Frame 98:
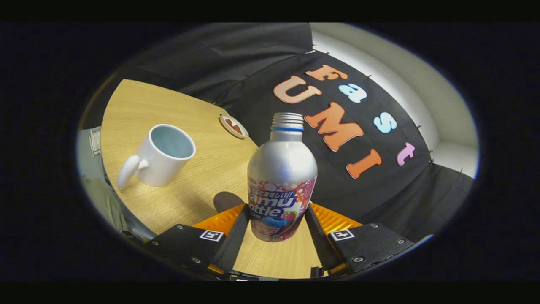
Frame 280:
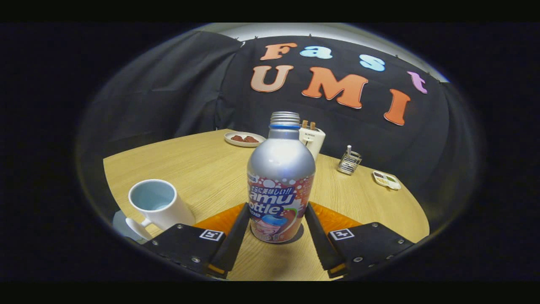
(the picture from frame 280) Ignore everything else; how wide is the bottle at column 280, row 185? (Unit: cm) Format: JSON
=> {"estimate_cm": 5.9}
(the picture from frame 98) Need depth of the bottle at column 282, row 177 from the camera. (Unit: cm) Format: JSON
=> {"estimate_cm": 10.4}
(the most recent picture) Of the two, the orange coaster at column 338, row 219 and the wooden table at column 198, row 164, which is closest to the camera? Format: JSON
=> {"estimate": "orange coaster"}
